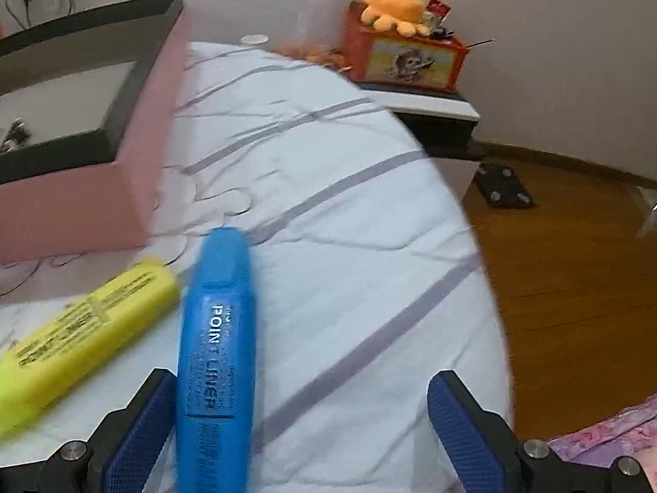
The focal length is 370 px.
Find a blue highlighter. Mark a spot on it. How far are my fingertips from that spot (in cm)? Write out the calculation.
Where the fingertips would meet: at (304, 380), depth ≈ 12.9 cm
Blue highlighter: at (216, 378), depth ≈ 10.7 cm
Ahead = object depth − fingertip depth = 10.7 − 12.9 = -2.2 cm
Right of the fingertips ≈ -2.7 cm
Down from the fingertips ≈ -0.7 cm
Distance = √(ahead² + right² + down²) = √((-2.2)² + (-2.7)² + (-0.7)²) = 3.6 cm
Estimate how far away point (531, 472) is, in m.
0.062
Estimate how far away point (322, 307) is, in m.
0.138
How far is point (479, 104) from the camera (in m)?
1.218
